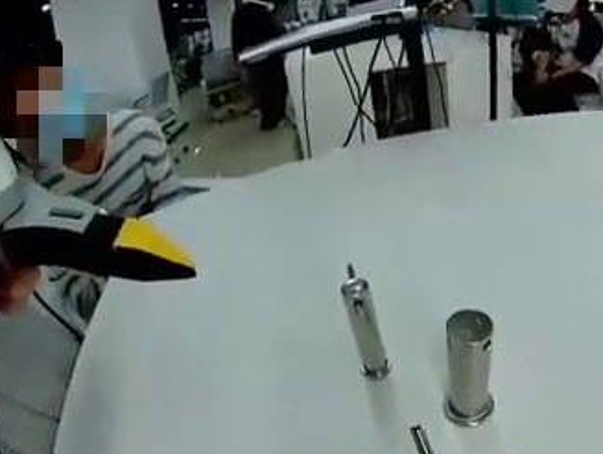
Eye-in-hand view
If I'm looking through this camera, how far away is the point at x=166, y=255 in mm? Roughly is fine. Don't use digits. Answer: One hundred ninety millimetres.
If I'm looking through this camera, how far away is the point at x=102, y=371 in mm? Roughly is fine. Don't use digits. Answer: Two hundred eighty-two millimetres.
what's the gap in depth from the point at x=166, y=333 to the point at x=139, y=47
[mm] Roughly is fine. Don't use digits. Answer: Two thousand nine hundred eighty-eight millimetres.
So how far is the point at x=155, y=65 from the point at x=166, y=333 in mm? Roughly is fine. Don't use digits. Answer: Three thousand nine hundred thirty-nine millimetres.
